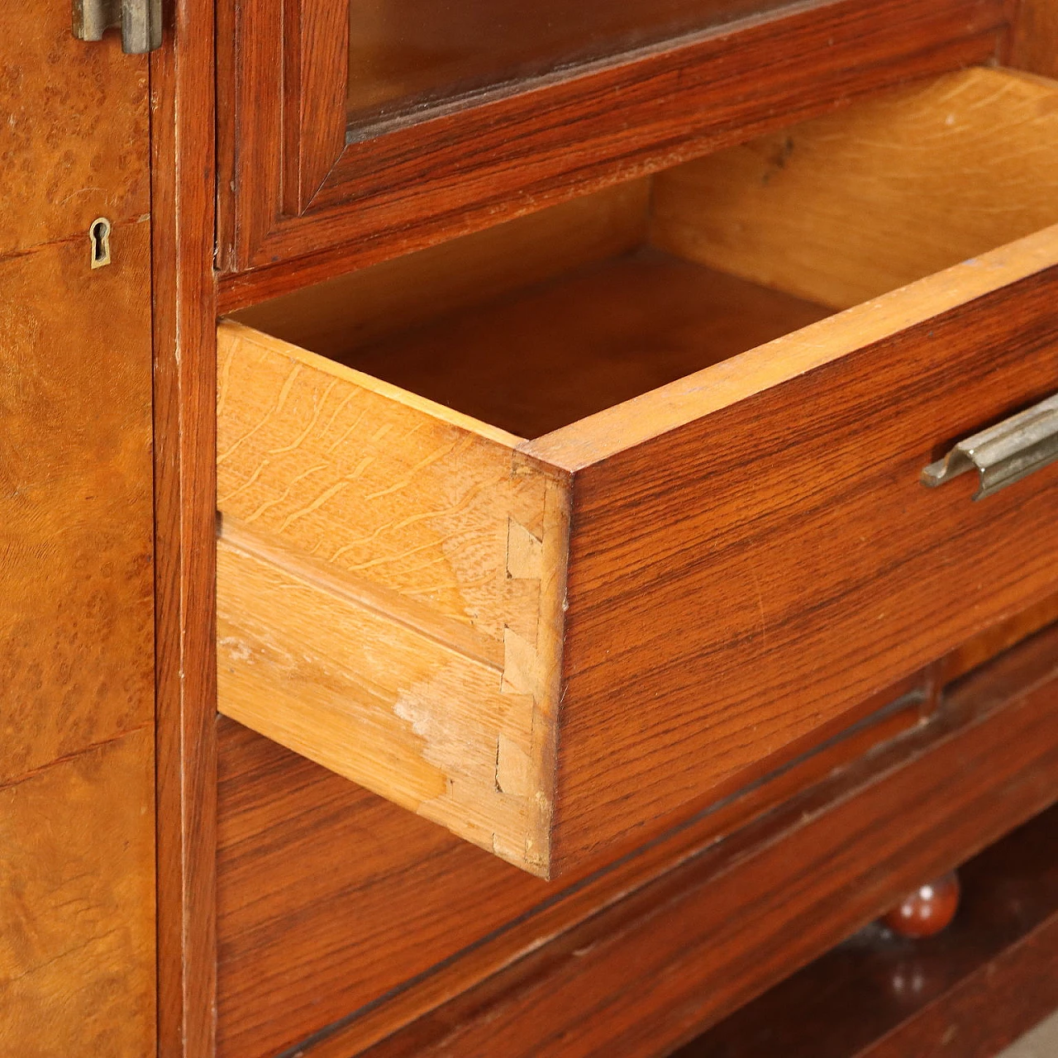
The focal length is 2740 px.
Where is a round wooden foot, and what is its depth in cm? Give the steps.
Position in the image: (926, 909)
Endpoints: (893, 931), (959, 886)
Apparent size = sqrt((959 - 893)^2 + (931 - 886)^2) = 80 px
True size ≈ 4.3 cm
Depth = focal length * true size / apparent size = 2740 * 4.3 / 80 = 147.3 cm
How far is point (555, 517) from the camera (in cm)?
89.3
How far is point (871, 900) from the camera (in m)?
1.386
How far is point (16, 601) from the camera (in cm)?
95.1
